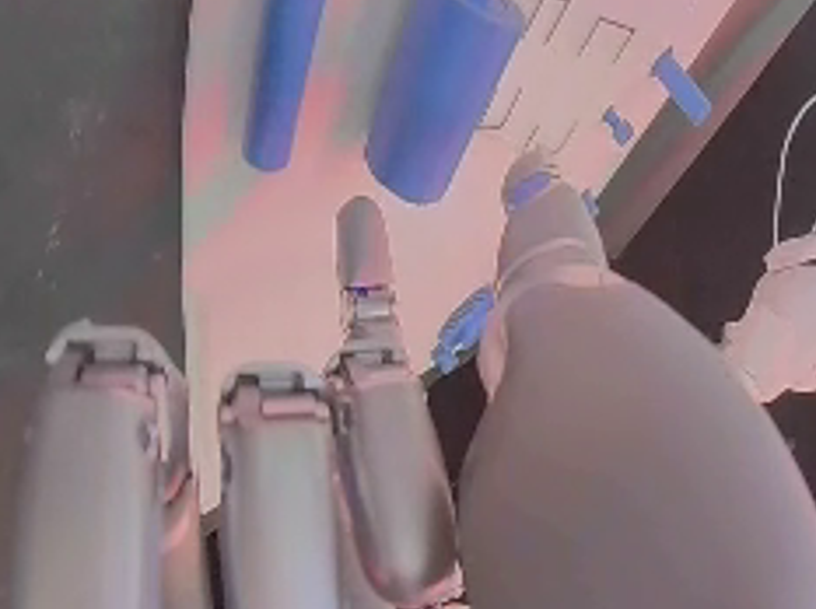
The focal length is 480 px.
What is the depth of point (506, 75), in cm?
17.7
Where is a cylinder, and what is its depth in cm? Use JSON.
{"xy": [439, 78], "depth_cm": 13.0}
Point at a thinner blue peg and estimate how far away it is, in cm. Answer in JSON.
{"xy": [288, 54], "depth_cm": 10.0}
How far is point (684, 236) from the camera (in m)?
0.815
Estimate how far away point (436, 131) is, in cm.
14.1
